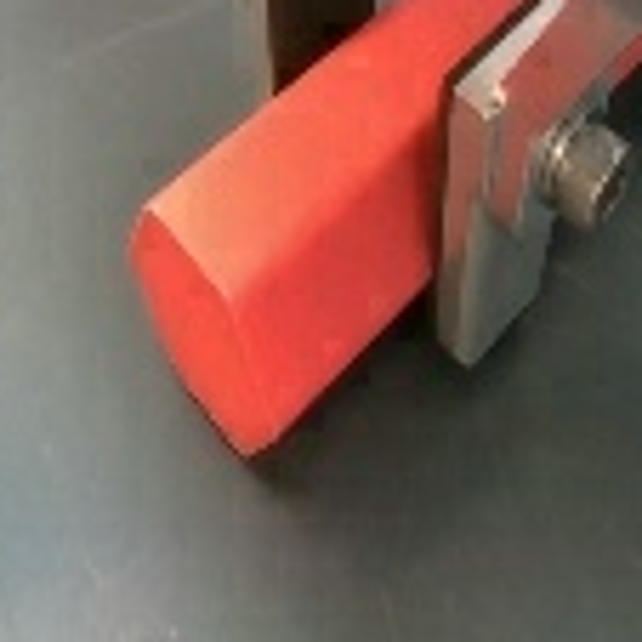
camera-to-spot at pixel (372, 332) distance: 14 cm
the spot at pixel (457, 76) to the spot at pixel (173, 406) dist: 6 cm
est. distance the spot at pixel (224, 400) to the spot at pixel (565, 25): 6 cm
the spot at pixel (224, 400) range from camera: 13 cm
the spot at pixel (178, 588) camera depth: 13 cm
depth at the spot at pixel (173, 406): 14 cm
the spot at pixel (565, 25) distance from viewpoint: 11 cm
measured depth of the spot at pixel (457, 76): 13 cm
